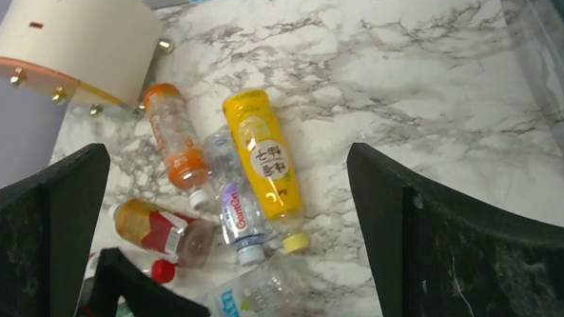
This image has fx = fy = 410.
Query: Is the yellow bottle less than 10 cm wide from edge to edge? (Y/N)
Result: Y
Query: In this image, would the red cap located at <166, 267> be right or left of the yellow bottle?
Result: left
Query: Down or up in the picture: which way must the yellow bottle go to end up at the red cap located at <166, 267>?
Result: down
